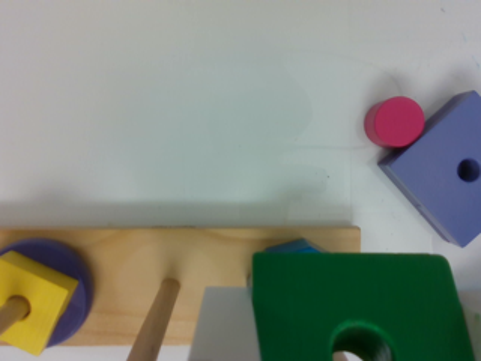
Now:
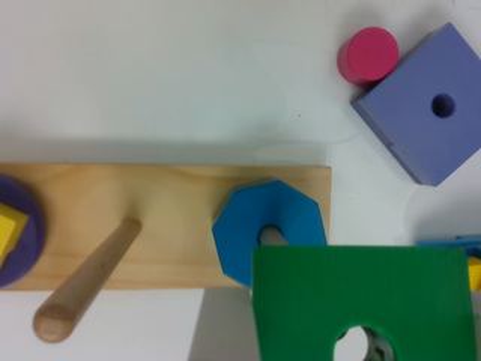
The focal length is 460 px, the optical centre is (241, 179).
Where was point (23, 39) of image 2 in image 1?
[70, 113]
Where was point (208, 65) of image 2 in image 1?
[241, 132]
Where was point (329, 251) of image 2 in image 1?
moved
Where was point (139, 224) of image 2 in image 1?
[178, 284]
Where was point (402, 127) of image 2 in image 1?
[428, 191]
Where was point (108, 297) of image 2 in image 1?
hidden
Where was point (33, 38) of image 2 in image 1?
[80, 111]
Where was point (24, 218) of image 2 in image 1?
[75, 284]
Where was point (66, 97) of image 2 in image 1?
[110, 164]
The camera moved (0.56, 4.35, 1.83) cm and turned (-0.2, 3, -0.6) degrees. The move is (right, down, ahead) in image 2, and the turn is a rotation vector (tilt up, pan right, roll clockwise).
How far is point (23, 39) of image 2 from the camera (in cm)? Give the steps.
Match in image 1: (70, 113)
Lens distortion: small
Corrected for the turn = (70, 113) rotated by (0.2, -3, 0.6) degrees = (43, 108)
Shift in y = 108 - 39 = 69 px
Pixels from centre = 108 - 179 = -71 px
Depth = (focal length * move down - pixels from centre * move ahead) / shift = (460 * 4.35 - (-71) * 1.83) / 69 = (2001 - (-129.93)) / 69 = 2130.93 / 69 = 30.9 cm
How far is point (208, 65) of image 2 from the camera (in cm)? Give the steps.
Match in image 1: (241, 132)
Lens distortion: small
Corrected for the turn = (241, 132) rotated by (0.2, -3, 0.6) degrees = (217, 130)
Shift in y = 130 - 65 = 65 px
Pixels from centre = 130 - 179 = -49 px
Depth = (focal length * move down - pixels from centre * move ahead) / shift = (460 * 4.35 - (-49) * 1.83) / 65 = (2001 - (-89.67)) / 65 = 2090.67 / 65 = 32.2 cm
